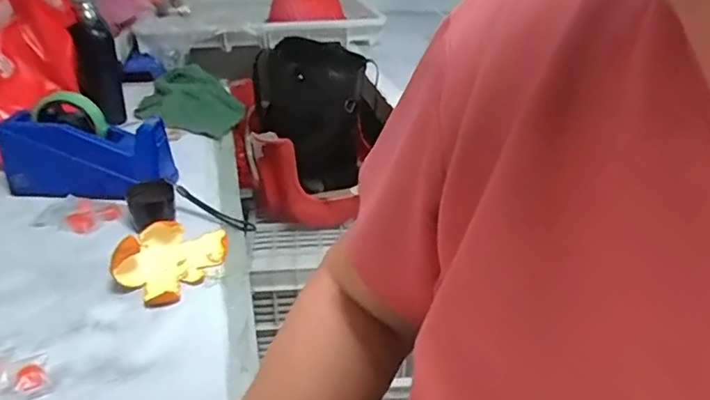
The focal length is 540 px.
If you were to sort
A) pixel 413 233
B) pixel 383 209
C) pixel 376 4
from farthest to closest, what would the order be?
1. pixel 376 4
2. pixel 383 209
3. pixel 413 233

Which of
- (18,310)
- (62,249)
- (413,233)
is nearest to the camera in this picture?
(413,233)

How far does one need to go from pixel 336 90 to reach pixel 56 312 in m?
0.517

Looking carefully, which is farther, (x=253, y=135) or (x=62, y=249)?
(x=253, y=135)

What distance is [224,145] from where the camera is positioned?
86.0cm

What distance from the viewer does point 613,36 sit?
179 millimetres

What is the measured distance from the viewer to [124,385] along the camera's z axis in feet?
1.464

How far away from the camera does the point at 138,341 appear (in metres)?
0.490

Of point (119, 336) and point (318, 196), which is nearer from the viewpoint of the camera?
point (119, 336)

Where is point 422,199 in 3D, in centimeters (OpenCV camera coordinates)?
(3.3, 0.0, 26.4)

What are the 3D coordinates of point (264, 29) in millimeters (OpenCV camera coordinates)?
(-215, -402, 1284)

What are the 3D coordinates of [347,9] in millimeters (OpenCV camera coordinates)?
(-19, -507, 1447)

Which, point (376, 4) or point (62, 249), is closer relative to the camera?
point (62, 249)

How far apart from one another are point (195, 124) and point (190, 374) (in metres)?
0.706

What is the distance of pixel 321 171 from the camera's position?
2.925 ft

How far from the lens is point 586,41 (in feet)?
0.606

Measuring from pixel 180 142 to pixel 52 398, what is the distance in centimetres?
48.8

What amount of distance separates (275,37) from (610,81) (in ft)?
3.968

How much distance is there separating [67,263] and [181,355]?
20.9cm

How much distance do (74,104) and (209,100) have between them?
0.395 m

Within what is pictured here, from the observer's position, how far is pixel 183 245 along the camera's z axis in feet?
1.932

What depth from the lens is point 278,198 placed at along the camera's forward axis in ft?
2.820

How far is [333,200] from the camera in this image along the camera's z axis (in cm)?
91.1
